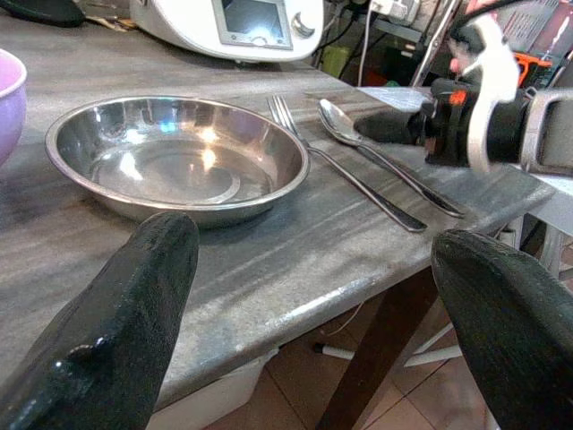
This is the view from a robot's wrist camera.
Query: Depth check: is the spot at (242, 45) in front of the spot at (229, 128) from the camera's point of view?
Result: no
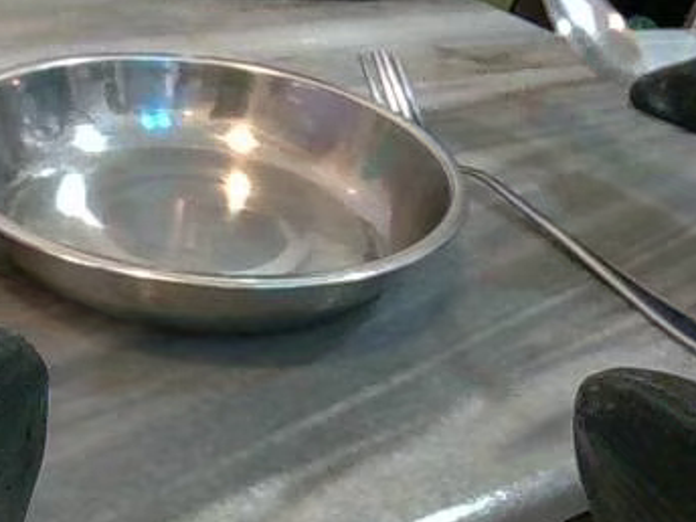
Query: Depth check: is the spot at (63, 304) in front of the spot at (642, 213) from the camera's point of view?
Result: yes
